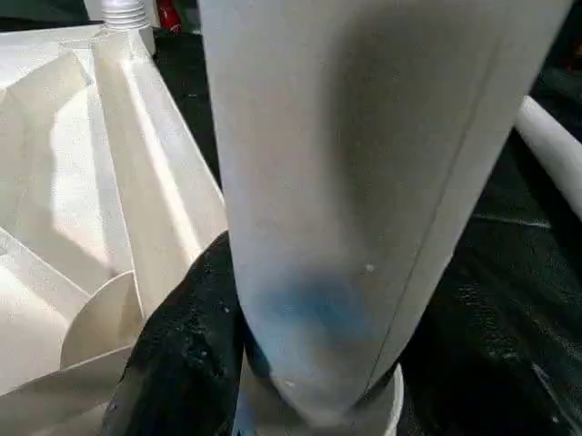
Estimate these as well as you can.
[INFO] 3D dist point <501, 260> to point <490, 201>: 64 millimetres
[INFO] measured depth of point <495, 258>: 236 millimetres
[INFO] measured depth of point <501, 260>: 235 millimetres
[INFO] range to point <559, 321>: 202 millimetres
[INFO] point <524, 289> distance to camera: 218 millimetres
[INFO] camera range to point <549, 324>: 200 millimetres
